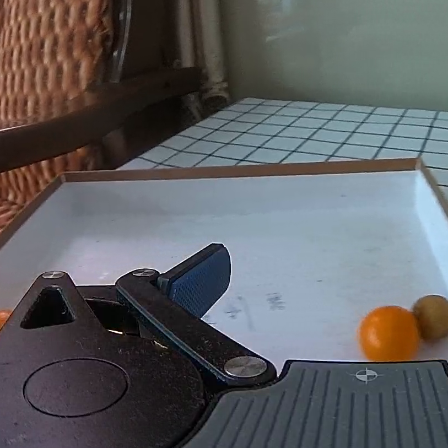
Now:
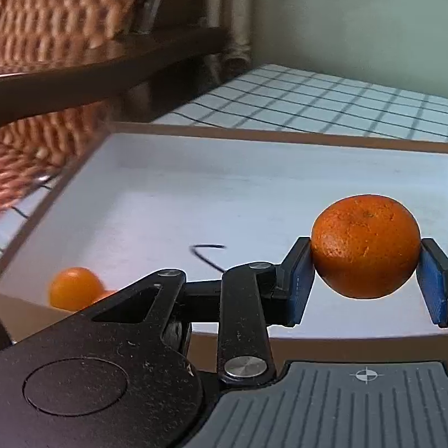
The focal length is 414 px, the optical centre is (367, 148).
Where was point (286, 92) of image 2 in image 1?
[255, 124]
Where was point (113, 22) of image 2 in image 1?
[85, 74]
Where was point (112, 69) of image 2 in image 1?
[80, 119]
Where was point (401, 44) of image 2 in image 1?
[374, 60]
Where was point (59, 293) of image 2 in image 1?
out of view
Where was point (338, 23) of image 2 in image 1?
[308, 48]
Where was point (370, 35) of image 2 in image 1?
[342, 55]
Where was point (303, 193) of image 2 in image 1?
[242, 228]
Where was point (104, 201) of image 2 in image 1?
[55, 248]
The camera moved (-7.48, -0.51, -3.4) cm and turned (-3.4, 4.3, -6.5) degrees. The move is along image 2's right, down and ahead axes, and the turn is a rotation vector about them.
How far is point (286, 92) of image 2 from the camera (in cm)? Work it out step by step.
In image 1: (255, 124)
Lens distortion: small
Without the rotation = (255, 124) rotated by (3.4, -4.3, 6.5) degrees = (225, 84)
Shift in x = 225 - 286 = -61 px
Pixels from centre = 225 - 367 = -142 px
Depth = (focal length * move right - pixels from centre * move ahead) / shift = (414 * (-7.48) - (-142) * (-3.4)) / (-61) = (-3096.72 - 482.8) / (-61) = -3579.52 / (-61) = 58.7 cm
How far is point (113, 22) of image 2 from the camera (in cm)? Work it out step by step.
In image 1: (85, 74)
Lens distortion: too large to triangulate
Depth ≈ 52.3 cm
